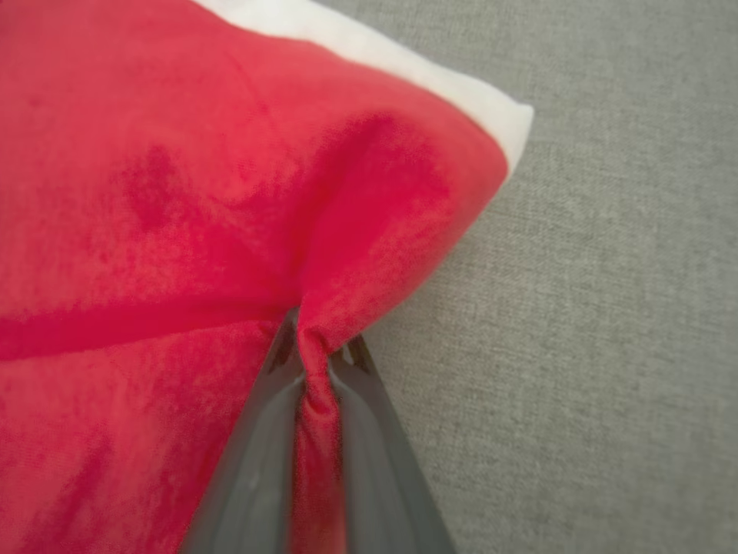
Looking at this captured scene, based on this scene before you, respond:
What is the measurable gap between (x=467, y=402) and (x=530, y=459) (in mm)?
22

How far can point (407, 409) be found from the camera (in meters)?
0.103

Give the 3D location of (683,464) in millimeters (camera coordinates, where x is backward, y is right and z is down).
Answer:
(-99, 81, 48)

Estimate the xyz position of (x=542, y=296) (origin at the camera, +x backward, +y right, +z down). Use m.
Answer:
(-0.110, 0.048, 0.006)

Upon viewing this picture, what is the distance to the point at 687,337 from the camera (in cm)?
10.7

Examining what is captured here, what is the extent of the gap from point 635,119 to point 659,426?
0.296 ft

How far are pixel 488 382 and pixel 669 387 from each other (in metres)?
0.047

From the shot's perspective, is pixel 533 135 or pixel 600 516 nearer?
pixel 600 516

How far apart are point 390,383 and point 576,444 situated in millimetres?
50

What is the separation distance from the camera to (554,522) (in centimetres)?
9.6

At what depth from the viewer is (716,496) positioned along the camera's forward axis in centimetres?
9.7

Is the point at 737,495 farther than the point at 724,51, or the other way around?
the point at 724,51

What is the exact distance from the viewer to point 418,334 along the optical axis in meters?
0.108

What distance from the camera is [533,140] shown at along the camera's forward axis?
0.403 feet

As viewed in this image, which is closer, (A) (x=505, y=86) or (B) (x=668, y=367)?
(B) (x=668, y=367)

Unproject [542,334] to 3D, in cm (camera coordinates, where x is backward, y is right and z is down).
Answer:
(-10.7, 4.7, 1.6)

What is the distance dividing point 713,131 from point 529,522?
127 millimetres

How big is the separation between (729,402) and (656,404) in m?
0.019

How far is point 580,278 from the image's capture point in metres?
0.111

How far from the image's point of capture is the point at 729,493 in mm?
97

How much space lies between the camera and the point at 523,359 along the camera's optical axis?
0.105m
